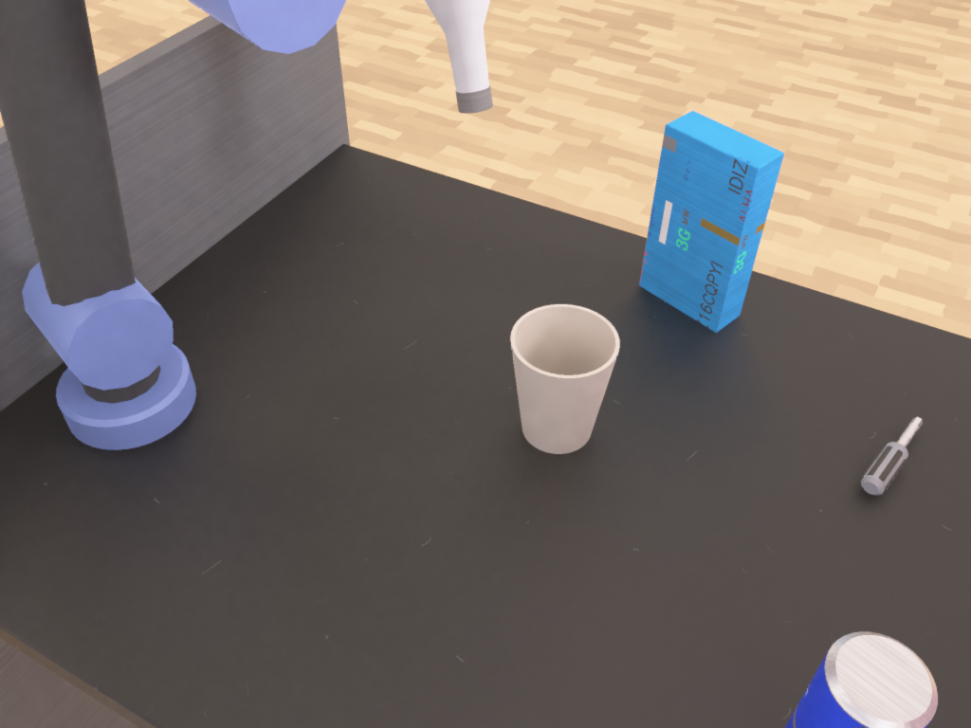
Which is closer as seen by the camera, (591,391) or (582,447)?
(591,391)

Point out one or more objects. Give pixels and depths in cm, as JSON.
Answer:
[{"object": "box", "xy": [707, 217], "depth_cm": 75.2}]

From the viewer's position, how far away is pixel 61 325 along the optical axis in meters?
0.629

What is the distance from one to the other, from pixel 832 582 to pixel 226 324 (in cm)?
55.2

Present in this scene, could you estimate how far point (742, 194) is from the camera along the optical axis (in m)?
0.713

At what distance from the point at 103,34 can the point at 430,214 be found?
273.3cm

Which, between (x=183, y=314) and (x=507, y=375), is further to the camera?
(x=183, y=314)

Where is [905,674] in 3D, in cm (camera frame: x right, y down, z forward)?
(20.6, 15.2, 43.5)

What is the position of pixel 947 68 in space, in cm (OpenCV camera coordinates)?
(155.9, -99.6, 299.3)

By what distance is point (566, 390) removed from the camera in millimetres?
641

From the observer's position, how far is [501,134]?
2.663 meters

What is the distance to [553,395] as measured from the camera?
0.649 metres

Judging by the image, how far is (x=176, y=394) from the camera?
70.7 centimetres

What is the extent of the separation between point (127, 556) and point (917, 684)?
510 millimetres

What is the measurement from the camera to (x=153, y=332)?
661 millimetres

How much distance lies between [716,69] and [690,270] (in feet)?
7.975

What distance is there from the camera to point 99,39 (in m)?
3.106

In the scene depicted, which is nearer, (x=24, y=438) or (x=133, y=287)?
(x=133, y=287)
